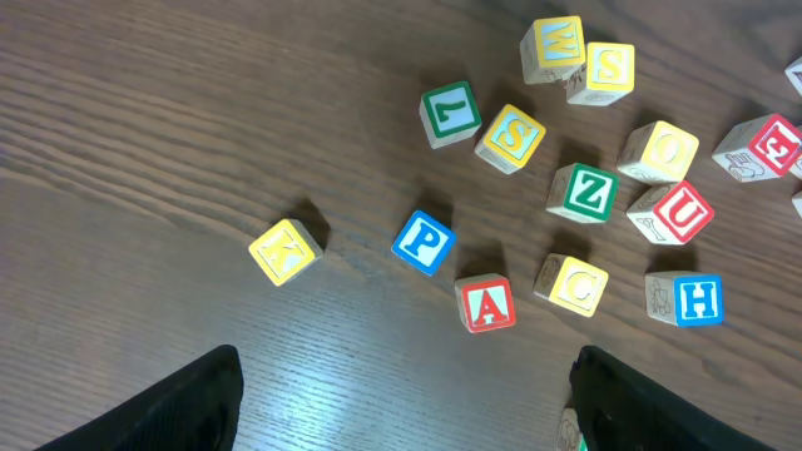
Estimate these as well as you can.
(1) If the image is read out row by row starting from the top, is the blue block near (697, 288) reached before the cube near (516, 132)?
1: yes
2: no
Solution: 2
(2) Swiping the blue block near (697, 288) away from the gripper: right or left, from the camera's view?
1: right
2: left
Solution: 1
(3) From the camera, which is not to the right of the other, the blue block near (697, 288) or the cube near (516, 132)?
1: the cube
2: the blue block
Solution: 1
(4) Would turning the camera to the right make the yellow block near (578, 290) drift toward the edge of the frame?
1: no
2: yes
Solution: 1
